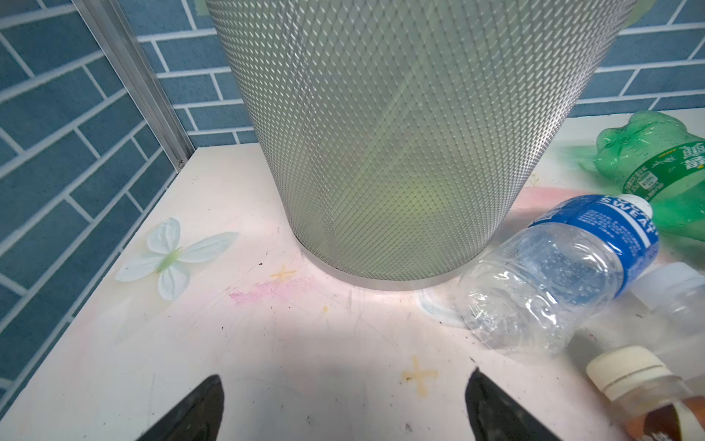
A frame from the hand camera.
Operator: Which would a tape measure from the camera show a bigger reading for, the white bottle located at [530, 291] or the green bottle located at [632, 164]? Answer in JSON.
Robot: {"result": "the green bottle"}
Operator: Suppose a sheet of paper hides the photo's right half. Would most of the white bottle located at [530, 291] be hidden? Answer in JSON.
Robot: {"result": "yes"}
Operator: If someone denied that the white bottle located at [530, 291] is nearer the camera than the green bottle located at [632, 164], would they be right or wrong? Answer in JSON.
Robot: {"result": "wrong"}
